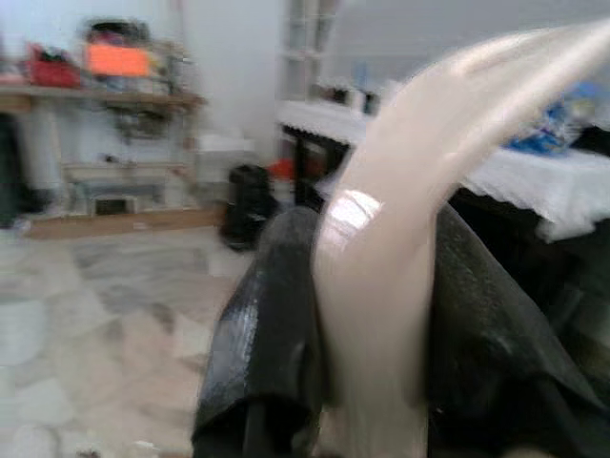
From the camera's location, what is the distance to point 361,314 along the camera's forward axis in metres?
0.059

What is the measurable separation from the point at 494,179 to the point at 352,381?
1.004 metres

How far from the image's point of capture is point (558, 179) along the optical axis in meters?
0.829

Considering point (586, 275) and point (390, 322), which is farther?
point (586, 275)

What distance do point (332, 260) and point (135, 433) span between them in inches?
42.89

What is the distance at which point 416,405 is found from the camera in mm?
66

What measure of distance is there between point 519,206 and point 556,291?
20.9 centimetres

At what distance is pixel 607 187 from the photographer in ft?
2.797

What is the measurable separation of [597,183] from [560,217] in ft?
0.378

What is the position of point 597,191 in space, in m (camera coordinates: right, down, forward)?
(0.641, -0.069, 0.843)

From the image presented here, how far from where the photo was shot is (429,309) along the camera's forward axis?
61 mm

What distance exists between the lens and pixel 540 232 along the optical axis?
0.883m

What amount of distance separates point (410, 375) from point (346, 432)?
17 mm

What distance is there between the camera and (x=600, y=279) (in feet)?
2.536

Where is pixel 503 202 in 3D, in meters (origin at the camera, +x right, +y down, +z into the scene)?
(0.498, -0.050, 0.963)

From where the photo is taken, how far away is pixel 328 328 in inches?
2.45

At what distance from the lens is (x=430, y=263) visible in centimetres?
6.0

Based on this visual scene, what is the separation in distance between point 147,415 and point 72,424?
0.559ft

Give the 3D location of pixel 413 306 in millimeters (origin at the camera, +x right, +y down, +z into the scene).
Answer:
(17, 13, 59)
